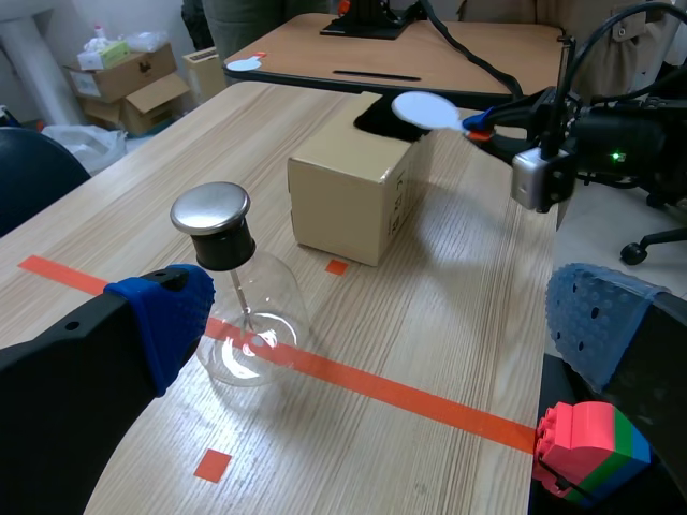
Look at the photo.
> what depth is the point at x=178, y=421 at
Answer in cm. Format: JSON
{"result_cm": 32.0}
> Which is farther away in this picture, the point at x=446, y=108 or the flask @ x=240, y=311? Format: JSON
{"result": "point at x=446, y=108"}
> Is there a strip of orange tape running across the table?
Yes, there is.
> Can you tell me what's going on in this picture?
A robot gripper with blue-padded fingers is over a wood-grain table that holds a clear glass vessel with a black and silver top and a tan cardboard box, with another robot arm at the upper right.
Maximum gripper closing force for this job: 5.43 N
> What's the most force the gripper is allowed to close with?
The gripper may close with at most 5.43 N.
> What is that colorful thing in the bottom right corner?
It's a stack of toy building bricks in pinkish red, green and blue.
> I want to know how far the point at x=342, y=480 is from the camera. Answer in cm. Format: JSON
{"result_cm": 28.8}
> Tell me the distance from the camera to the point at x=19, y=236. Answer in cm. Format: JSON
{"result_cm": 47.5}
